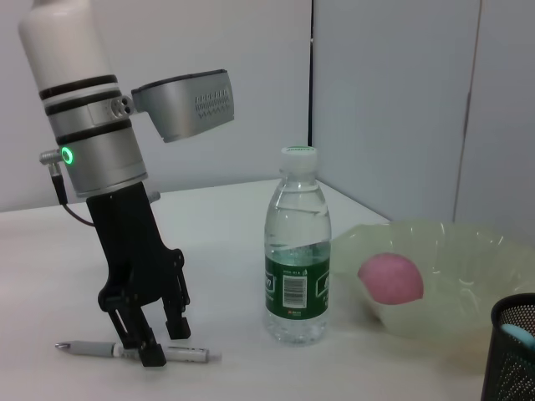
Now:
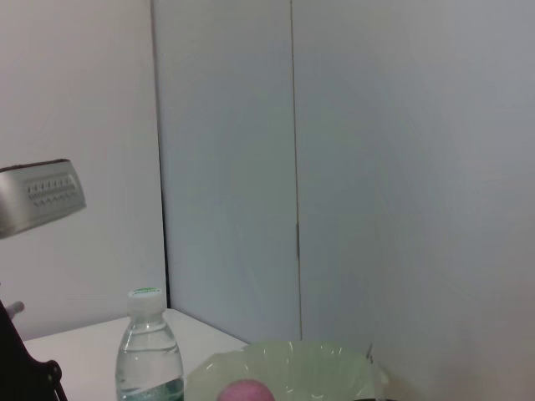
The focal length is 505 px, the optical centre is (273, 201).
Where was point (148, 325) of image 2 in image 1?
[300, 184]
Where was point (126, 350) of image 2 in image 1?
[277, 206]
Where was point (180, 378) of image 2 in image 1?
[328, 241]
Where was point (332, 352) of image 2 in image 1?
[491, 240]
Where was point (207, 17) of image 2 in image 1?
out of view
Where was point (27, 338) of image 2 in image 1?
[182, 189]
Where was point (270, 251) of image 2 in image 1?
[430, 124]
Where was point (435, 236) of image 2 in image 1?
out of view
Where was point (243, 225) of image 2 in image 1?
[402, 95]
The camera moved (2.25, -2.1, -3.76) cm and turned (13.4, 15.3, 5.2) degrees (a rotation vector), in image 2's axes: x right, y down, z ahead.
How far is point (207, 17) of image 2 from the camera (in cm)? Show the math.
Same point in image 1: out of view, so can't triangulate
Depth ≈ 78.8 cm
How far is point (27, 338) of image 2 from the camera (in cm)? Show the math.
Same point in image 1: (182, 189)
Lens distortion: small
With the camera's turn undone = (182, 189) rotated by (-13.4, -15.3, -5.2) degrees = (32, 330)
Disparity in y = 330 - 338 = -8 px, too small to triangulate
Depth ≈ 87.8 cm
